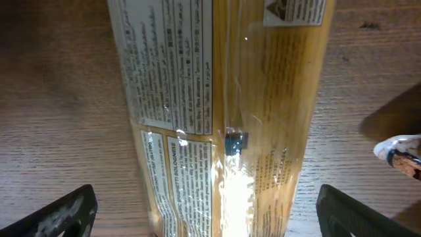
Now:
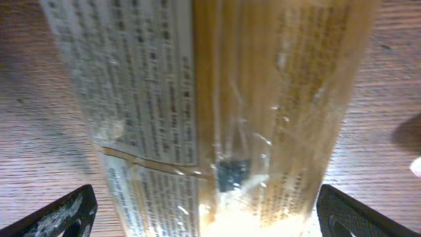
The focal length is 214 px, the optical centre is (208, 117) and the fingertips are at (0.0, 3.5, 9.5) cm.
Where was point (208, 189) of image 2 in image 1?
[219, 153]
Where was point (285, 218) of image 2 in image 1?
[275, 186]
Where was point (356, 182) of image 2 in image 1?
[336, 168]
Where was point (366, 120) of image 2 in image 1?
[338, 114]
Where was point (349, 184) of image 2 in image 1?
[330, 170]
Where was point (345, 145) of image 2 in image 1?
[324, 135]
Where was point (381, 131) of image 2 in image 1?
[350, 124]
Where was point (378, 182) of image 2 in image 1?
[353, 167]
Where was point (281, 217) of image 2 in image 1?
[272, 185]
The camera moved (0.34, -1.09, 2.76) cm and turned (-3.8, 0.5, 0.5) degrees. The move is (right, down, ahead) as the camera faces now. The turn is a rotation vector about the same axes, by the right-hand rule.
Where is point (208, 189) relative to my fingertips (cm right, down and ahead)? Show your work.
In image 1: (219, 153)
Lens distortion: small
Without the rotation = (219, 153) rotated by (3.8, -0.5, -0.5) degrees = (217, 138)
Disparity in y = 138 − 189 = -51 px
Pixels from centre = 138 − 117 = 21 px
Depth = (focal length × move down − pixels from centre × move ahead) / disparity = (214 × (-1.09) − 21 × 2.76) / (-51) = (-233.26 − 57.96) / (-51) = -291.22 / (-51) = 5.7 cm
Right of the camera = (x − centre x) × depth / focal length = (208 − 208) × 5.7 / 214 = 0.0 cm
Down from the camera = (y − centre y) × depth / focal length = (189 − 117) × 5.7 / 214 = 1.9 cm
Offset = (right, down, depth) − fingertips = (0.0, 1.9, 5.7) − (0.0, 3.5, 9.5) = (0.0, -1.6, -3.8) cm
Between the fingers? no
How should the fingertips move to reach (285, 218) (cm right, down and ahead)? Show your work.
In image 1: (275, 186)
Lens distortion: small
Without the rotation = (275, 186) rotated by (3.8, -0.5, -0.5) degrees = (272, 170)
Disparity in y = 170 − 218 = -48 px
Pixels from centre = 170 − 117 = 53 px
Depth = (focal length × move down − pixels from centre × move ahead) / disparity = (214 × (-1.09) − 53 × 2.76) / (-48) = (-233.26 − 146.28) / (-48) = -379.54 / (-48) = 7.9 cm
Right of the camera = (x − centre x) × depth / focal length = (285 − 208) × 7.9 / 214 = 2.8 cm
Down from the camera = (y − centre y) × depth / focal length = (218 − 117) × 7.9 / 214 = 3.7 cm
Offset = (right, down, depth) − fingertips = (2.8, 3.7, 7.9) − (0.0, 3.5, 9.5) = (2.8, 0.2, -1.6) cm
Between the fingers? maybe
